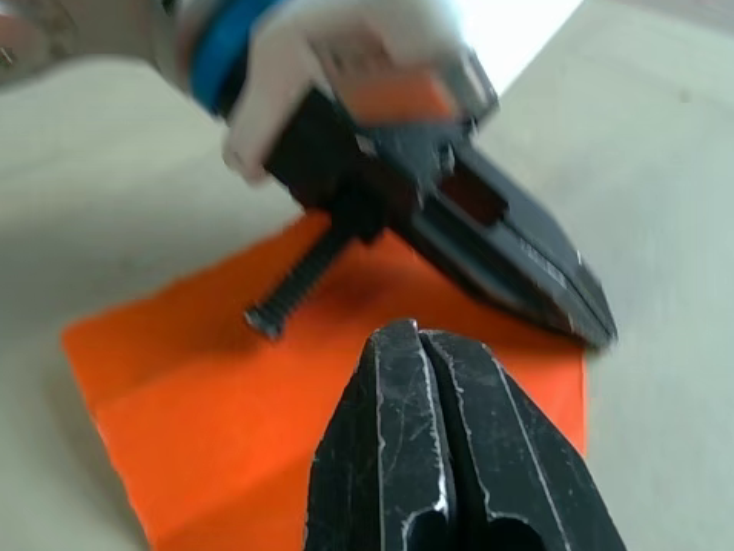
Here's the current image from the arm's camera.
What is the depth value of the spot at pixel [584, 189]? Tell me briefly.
The camera is 23.5 centimetres from the spot at pixel [584, 189].

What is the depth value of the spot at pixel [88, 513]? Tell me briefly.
It's roughly 16.0 centimetres from the lens.

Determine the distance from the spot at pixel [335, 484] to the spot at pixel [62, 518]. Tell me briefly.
I'd say 12.8 centimetres.

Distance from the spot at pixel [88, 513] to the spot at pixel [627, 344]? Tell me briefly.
The distance is about 16.1 centimetres.

